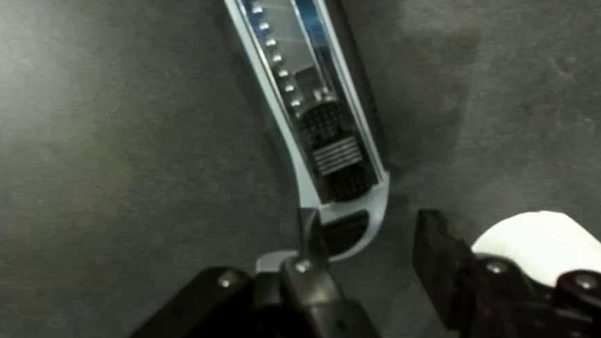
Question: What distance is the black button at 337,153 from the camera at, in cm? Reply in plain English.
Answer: About 16.6 centimeters.

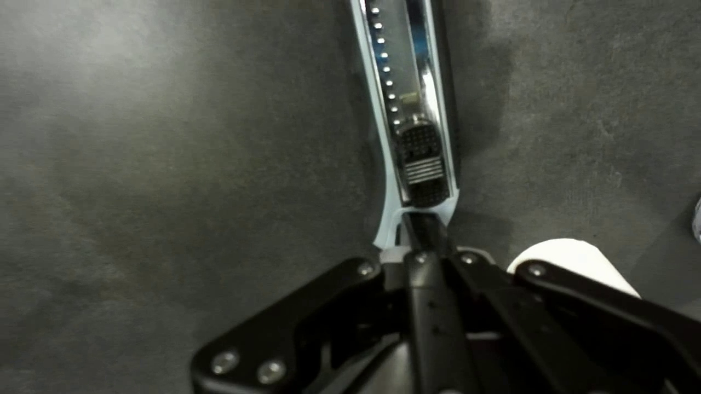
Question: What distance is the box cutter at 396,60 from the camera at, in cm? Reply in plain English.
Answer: About 14.4 centimeters.

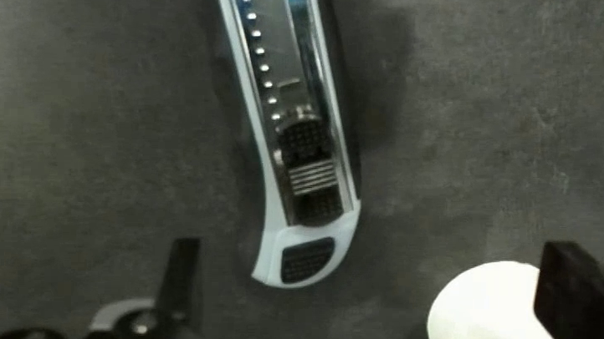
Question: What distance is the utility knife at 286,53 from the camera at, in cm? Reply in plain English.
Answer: About 17.9 centimeters.

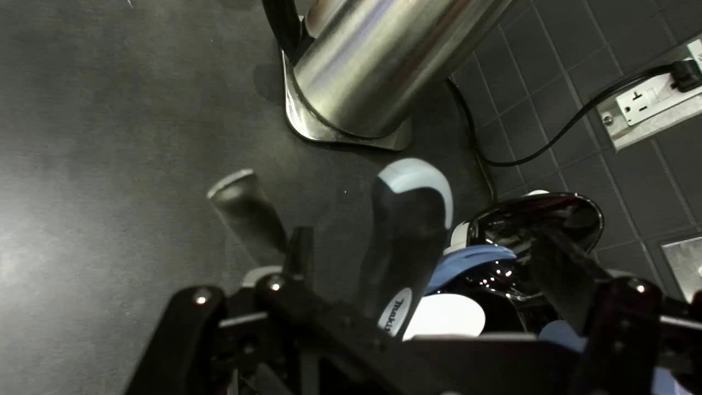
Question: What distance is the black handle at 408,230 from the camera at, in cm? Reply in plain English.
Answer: About 17.0 centimeters.

